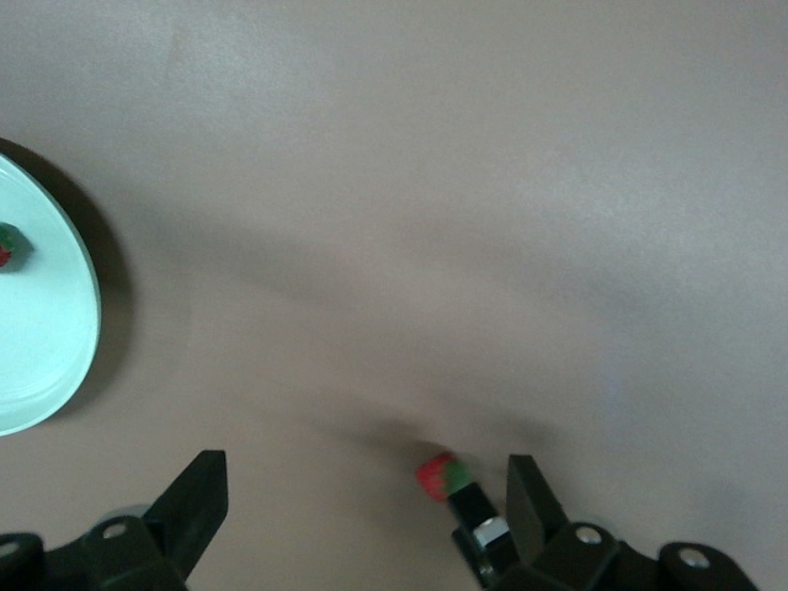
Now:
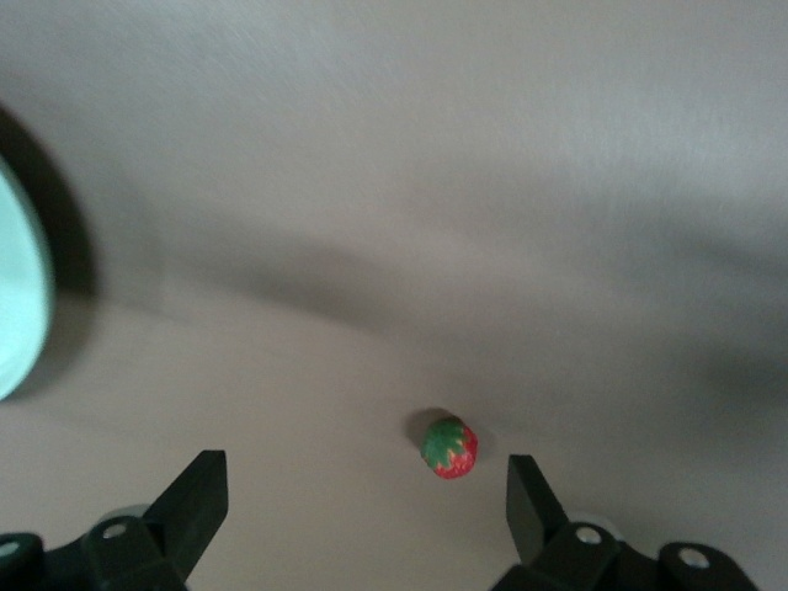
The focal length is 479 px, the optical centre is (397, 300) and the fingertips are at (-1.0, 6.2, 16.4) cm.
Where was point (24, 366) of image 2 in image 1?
[83, 371]
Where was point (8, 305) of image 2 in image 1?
[59, 320]
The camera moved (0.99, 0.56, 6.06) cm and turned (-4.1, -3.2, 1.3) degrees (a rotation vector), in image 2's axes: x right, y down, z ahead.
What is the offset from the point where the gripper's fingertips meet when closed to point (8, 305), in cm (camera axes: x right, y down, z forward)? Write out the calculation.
Same point in image 1: (59, 320)
Lens distortion: small
Without the rotation = (59, 320) rotated by (4.1, 3.2, -1.3) degrees = (98, 293)
Shift in x = 98 − 8 = 90 px
Pixels from centre = 98 − 397 = -299 px
Depth = (focal length × move right − pixels from centre × move ahead) / shift = (479 × 0.99 − (-299) × 6.06) / 90 = (474.21 − (-1811.94)) / 90 = 2286.15 / 90 = 25.4 cm
Right of the camera ≈ -21.0 cm
Down from the camera ≈ 0.3 cm
From the fingertips = (right, down, depth) − fingertips = (-21.0, 0.3, 25.4) − (-1.0, 6.2, 16.4) = (-20.0, -5.9, 9.0) cm
If I closed now, would that point be between the fingertips? no
